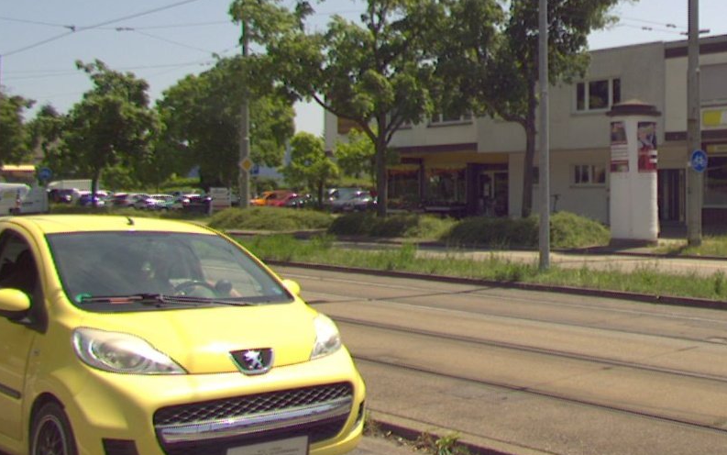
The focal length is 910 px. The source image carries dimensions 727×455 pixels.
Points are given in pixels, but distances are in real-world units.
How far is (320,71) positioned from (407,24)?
12.2 feet

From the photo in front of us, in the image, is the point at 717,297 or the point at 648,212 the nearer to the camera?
the point at 717,297

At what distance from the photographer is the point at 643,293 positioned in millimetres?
12657

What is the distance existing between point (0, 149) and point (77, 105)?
14.1 metres

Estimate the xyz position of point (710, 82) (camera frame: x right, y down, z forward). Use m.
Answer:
(12.23, -4.98, 30.62)

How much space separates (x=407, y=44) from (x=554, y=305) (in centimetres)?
2420

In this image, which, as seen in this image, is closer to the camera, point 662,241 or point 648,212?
point 648,212

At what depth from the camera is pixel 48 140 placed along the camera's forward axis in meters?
59.6

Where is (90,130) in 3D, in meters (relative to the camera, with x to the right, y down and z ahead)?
(-14.97, -5.41, 55.75)

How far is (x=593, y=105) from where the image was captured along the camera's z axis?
38.1 meters

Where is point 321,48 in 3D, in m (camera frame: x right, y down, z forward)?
(-1.54, -6.72, 36.00)

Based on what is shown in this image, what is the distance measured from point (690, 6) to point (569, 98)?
12.4 metres

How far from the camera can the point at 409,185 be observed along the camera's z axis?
49.9 m

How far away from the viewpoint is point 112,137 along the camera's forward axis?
2215 inches

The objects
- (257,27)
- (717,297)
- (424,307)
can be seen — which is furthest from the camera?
(257,27)

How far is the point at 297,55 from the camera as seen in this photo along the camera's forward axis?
3417 centimetres

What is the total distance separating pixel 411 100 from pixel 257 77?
634 centimetres

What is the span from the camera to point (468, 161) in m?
43.8

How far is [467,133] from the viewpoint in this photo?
134 feet

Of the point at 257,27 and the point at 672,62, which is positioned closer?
the point at 672,62

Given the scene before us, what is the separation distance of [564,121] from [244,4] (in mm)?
13025

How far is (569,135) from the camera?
35.9 metres

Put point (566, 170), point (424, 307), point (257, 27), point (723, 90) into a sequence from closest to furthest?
point (424, 307) → point (723, 90) → point (257, 27) → point (566, 170)
